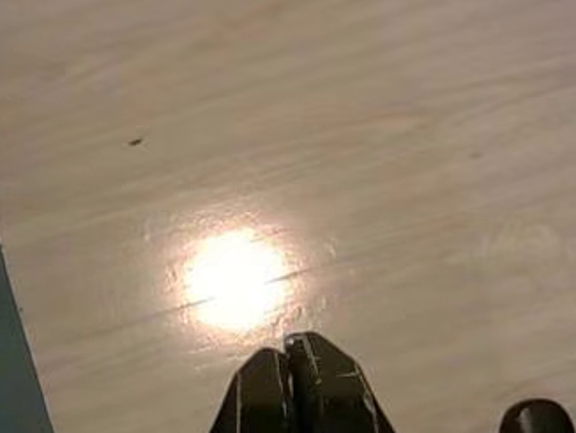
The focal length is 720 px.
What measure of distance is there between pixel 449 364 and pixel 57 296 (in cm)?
37.4

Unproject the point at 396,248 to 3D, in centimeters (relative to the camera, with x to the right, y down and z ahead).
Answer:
(10.1, 3.1, 68.9)

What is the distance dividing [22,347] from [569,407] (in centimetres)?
50.7

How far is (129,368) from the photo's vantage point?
0.652m

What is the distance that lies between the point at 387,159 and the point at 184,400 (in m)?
0.299

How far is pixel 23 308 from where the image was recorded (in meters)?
0.658

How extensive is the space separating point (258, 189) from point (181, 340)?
0.161 m

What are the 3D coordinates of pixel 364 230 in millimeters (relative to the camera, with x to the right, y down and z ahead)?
(72, 14, 691)

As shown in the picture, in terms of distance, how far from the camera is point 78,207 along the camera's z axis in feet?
2.241

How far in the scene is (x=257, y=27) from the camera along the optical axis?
735 mm

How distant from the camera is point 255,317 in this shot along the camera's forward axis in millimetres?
669

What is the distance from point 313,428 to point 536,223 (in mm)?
666

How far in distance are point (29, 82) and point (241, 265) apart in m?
0.279

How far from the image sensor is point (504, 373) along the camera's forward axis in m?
0.669

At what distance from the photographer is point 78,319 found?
659mm

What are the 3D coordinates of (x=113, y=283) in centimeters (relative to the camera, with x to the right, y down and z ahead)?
(-16.5, 6.3, 66.8)

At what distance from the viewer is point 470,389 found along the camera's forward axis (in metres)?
0.664

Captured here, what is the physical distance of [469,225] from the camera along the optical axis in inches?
27.47
